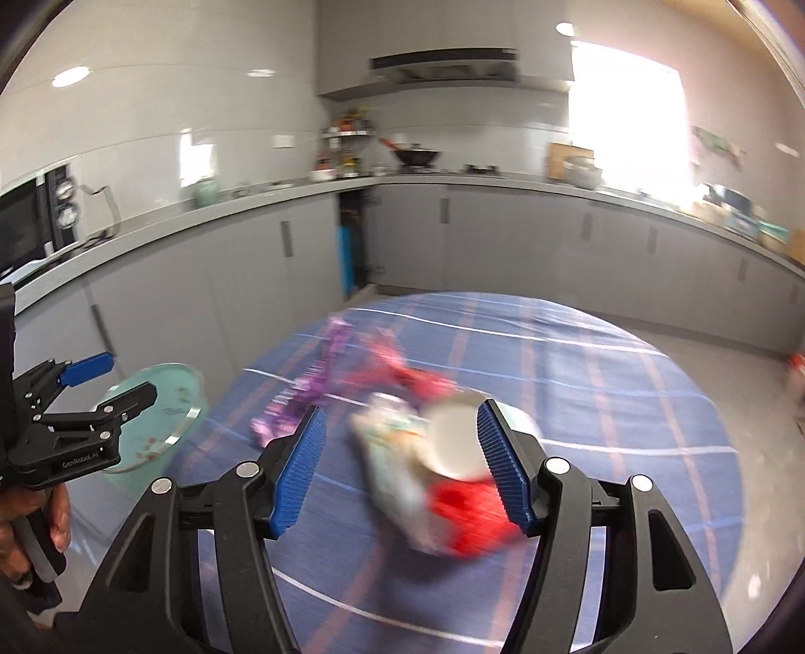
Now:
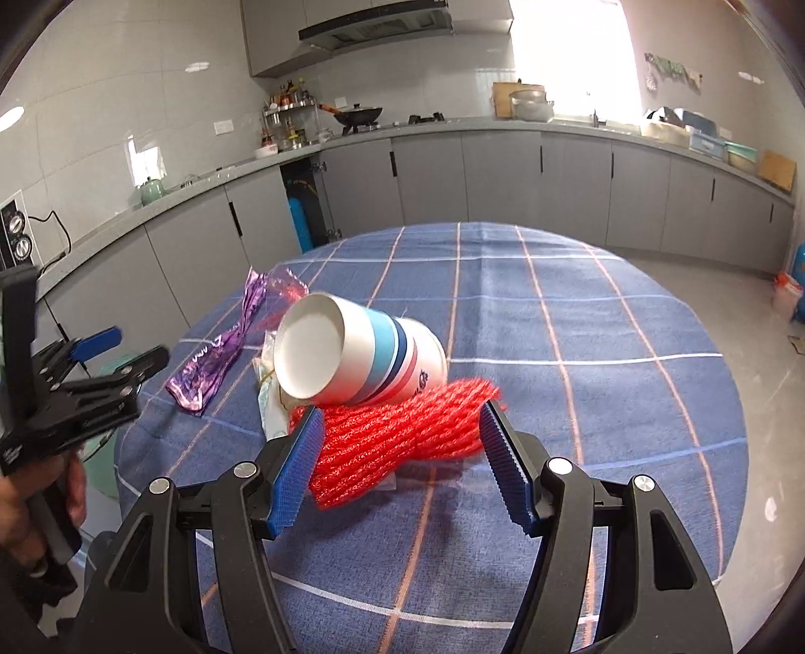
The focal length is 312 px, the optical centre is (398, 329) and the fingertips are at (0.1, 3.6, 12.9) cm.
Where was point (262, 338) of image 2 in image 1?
[349, 391]
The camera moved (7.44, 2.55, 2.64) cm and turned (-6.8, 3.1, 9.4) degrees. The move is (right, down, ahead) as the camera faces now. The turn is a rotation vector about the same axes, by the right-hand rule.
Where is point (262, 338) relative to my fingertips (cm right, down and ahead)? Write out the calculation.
Same point in image 1: (349, 391)
Lens distortion: too large to triangulate
Estimated depth ≈ 30.5 cm
Right of the camera ≈ -14.2 cm
Down from the camera ≈ 0.9 cm
From the fingertips = (right, down, depth) − fingertips = (-14.2, 0.9, 30.5) − (0.1, 3.6, 12.9) = (-14.3, -2.7, 17.6) cm
Between the fingers? no
